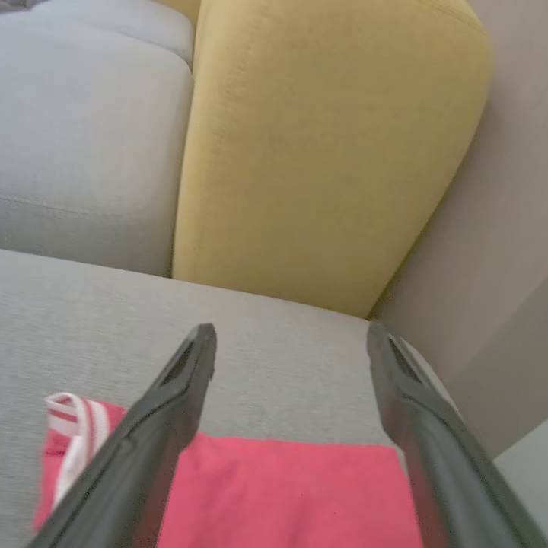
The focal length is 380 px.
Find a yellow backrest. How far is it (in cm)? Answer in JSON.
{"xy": [341, 82], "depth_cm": 35.5}
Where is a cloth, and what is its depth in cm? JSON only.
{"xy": [263, 493], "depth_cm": 19.6}
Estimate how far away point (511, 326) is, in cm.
40.1
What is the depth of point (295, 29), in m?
0.327
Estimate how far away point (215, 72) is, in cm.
35.5
